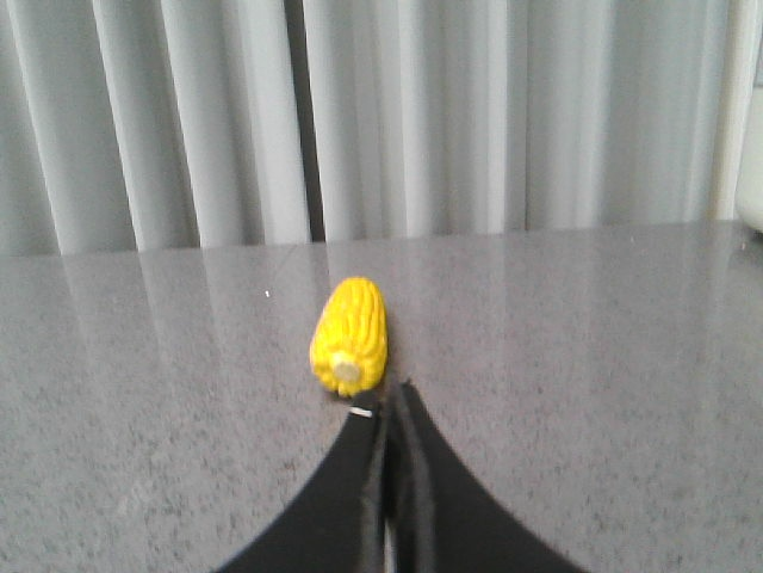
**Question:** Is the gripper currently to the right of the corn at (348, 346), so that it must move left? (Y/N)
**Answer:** Y

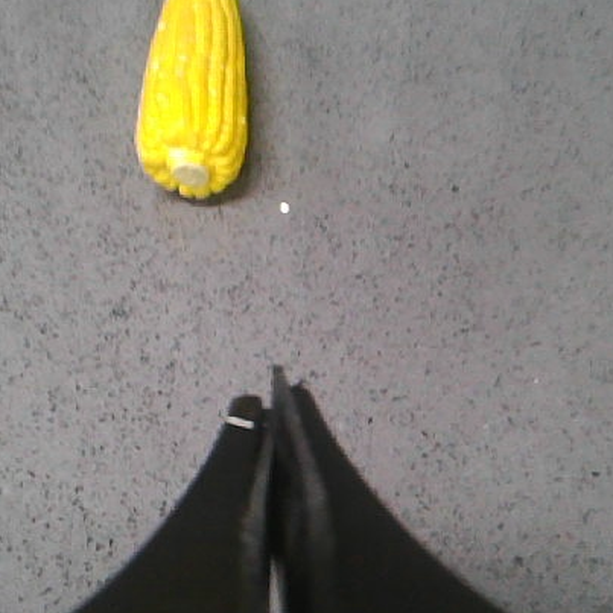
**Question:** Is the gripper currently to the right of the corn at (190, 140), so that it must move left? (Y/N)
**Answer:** Y

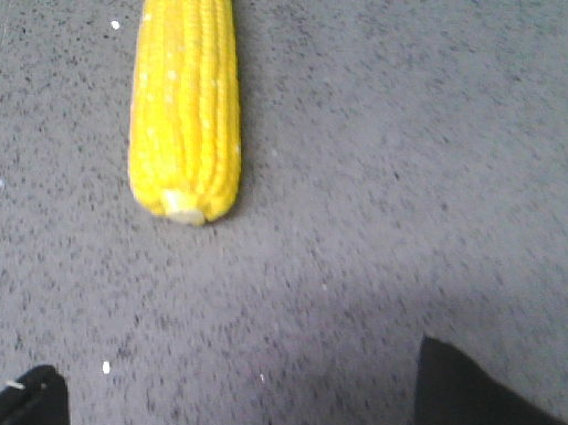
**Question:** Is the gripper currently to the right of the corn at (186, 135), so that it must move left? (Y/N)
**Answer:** Y

